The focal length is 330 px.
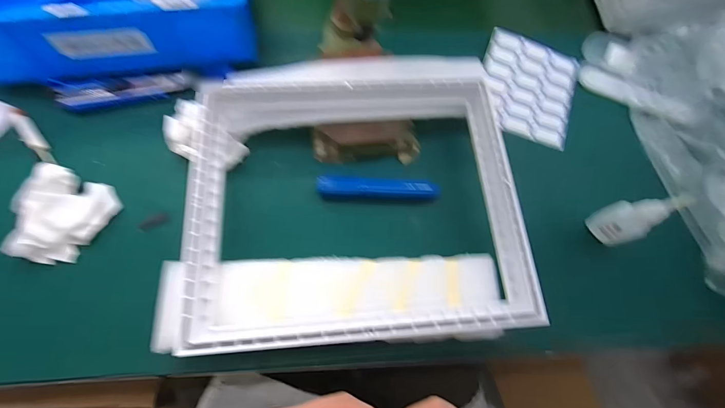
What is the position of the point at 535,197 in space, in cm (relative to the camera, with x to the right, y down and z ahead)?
(39.7, -1.6, 75.0)

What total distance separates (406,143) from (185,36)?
30.1 centimetres

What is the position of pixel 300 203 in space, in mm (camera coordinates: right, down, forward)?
(-76, -1, 398)

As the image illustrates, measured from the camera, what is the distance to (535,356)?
824 millimetres

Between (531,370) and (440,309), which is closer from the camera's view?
(440,309)

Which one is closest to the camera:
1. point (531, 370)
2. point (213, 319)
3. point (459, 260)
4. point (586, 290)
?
point (213, 319)

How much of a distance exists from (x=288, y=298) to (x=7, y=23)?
0.42m

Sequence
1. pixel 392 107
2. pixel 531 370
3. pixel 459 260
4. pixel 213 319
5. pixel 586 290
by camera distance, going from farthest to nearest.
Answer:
1. pixel 531 370
2. pixel 586 290
3. pixel 392 107
4. pixel 459 260
5. pixel 213 319

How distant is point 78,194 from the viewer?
0.37 m

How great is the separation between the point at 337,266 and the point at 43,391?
2.093 feet

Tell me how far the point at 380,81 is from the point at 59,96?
0.39 meters

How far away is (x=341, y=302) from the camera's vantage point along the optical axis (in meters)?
0.32

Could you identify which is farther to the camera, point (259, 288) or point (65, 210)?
point (65, 210)

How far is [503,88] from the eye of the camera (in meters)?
0.46

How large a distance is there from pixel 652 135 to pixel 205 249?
0.56 m

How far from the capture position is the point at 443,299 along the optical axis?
1.053ft

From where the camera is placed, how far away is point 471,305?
0.32 meters

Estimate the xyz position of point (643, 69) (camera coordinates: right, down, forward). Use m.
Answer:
(0.379, -0.182, 0.440)

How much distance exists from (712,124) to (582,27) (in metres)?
0.24

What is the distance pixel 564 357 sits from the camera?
2.525ft

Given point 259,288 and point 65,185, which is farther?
point 65,185

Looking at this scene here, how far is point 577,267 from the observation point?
0.72 metres

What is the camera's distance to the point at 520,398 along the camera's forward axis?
2.735 ft
